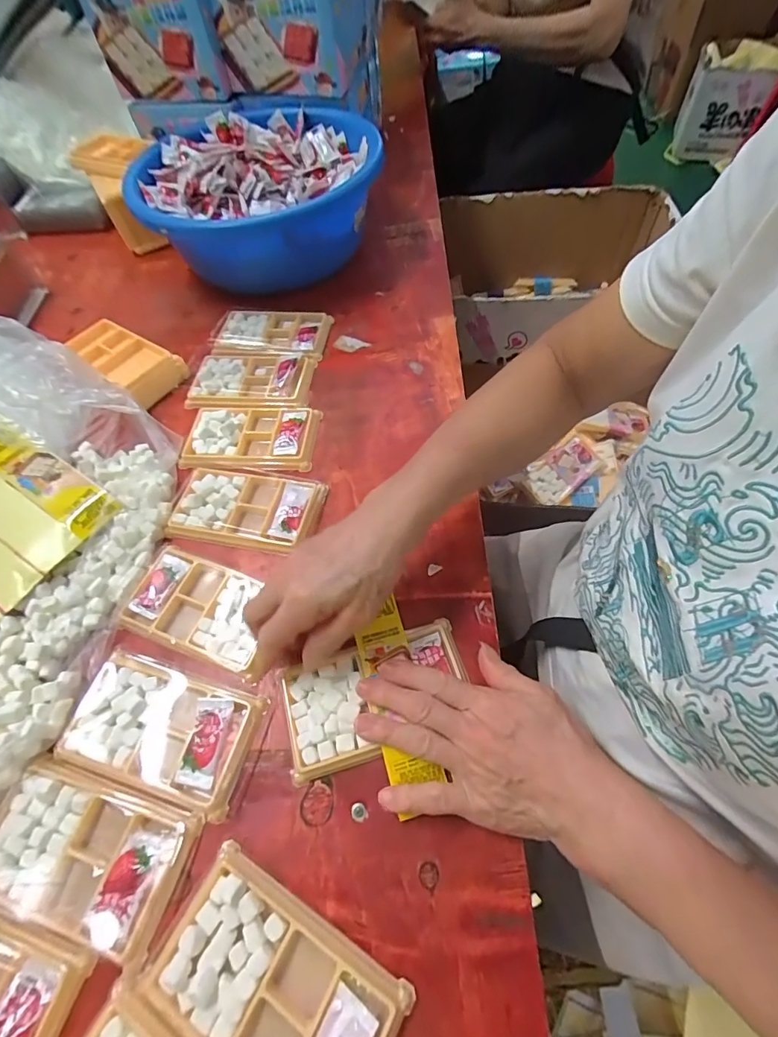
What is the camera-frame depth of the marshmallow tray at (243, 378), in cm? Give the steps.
Edges: (192, 380), (311, 380)
True size parallel to the image plane ≈ 13.7 cm
Apparent size = 311 − 192 = 119 px
Focal length ≈ 450 px
Depth = focal length × true size / apparent size = 450 × 13.7 / 119 = 51.8 cm
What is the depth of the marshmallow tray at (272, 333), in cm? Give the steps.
Edges: (217, 328), (328, 336)
True size parallel to the image plane ≈ 13.8 cm
Apparent size = √((328 − 217)² + (336 − 328)²) = 111 px
Depth = focal length × true size / apparent size = 450 × 13.8 / 111 = 55.9 cm
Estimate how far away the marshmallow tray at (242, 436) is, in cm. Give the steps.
Edges: (187, 437), (315, 441)
True size parallel to the image plane ≈ 13.4 cm
Apparent size = √((315 − 187)² + (441 − 437)²) = 128 px
Depth = focal length × true size / apparent size = 450 × 13.4 / 128 = 47.1 cm
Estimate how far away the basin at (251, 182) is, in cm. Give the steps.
Edges: (122, 182), (375, 182)
True size parallel to the image plane ≈ 34.6 cm
Apparent size = 375 − 122 = 253 px
Depth = focal length × true size / apparent size = 450 × 34.6 / 253 = 61.5 cm
